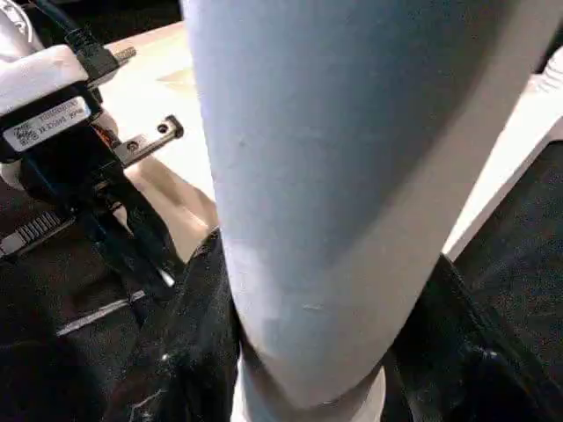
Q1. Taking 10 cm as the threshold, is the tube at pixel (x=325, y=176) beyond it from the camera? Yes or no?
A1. no

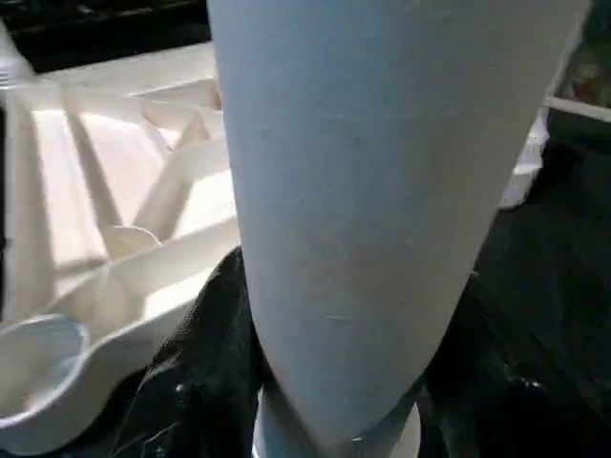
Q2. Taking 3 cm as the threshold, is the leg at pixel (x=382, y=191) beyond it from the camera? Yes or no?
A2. yes

